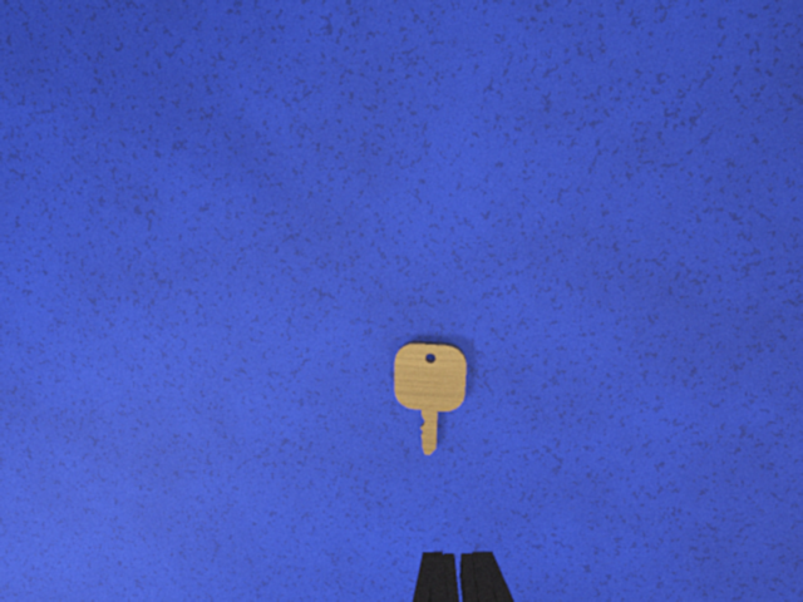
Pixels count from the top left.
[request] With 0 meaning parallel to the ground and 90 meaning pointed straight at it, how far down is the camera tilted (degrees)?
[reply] approximately 73 deg
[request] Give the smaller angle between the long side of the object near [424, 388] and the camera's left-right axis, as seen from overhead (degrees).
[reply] approximately 89 deg
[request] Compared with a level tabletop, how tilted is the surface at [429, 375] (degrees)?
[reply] approximately 0 deg
